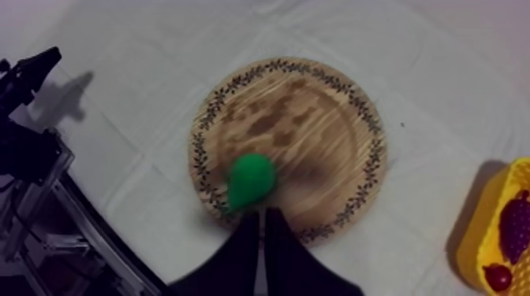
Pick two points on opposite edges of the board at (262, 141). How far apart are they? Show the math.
Real span ≈ 30.7 cm
Edges: (193, 123), (385, 173)
Apparent span = √((385 - 193)² + (173 - 123)²) = 198 px
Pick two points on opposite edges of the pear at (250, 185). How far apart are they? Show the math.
Real span ≈ 6.6 cm
Edges: (226, 182), (273, 188)
Apparent span = √((273 - 226)² + (188 - 182)²) = 47 px
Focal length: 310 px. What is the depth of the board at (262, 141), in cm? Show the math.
Depth = focal length × real span / apparent span = 310 × 30.7 / 198 = 48.1 cm
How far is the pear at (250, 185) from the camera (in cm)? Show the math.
Depth = focal length × real span / apparent span = 310 × 6.6 / 47 = 43.5 cm
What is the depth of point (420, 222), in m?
0.429
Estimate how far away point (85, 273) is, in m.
0.431
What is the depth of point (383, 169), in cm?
44.0
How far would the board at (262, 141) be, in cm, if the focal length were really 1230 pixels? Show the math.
Depth = focal length × real span / apparent span = 1230 × 30.7 / 198 = 190.7 cm
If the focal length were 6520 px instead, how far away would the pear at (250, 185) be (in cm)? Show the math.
Depth = focal length × real span / apparent span = 6520 × 6.6 / 47 = 915.6 cm
